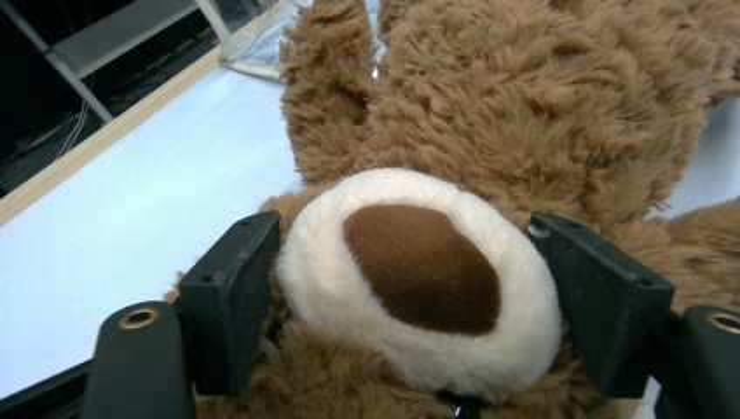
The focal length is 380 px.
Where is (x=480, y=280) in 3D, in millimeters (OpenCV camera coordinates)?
(24, 16, 84)

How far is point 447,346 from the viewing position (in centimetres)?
8.0

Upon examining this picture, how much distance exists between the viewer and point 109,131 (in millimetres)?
380

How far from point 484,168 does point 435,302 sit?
0.056m

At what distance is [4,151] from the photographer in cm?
158.9

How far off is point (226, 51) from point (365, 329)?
1.300 feet

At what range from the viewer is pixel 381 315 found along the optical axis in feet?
0.271

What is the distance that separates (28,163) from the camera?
63.56 inches

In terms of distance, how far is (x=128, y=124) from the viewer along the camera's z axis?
1.243 feet

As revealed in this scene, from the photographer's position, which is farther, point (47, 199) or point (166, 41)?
point (166, 41)

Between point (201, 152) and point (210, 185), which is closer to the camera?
point (210, 185)

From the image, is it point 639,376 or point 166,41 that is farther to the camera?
point 166,41

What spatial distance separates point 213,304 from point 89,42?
2005 mm

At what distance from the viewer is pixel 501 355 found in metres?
0.079

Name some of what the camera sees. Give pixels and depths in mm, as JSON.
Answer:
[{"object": "cream muzzle", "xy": [419, 283], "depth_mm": 83}]

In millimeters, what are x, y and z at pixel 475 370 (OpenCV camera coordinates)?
(22, 33, 78)

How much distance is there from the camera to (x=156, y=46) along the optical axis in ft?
6.432

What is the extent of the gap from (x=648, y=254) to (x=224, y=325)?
0.357 ft
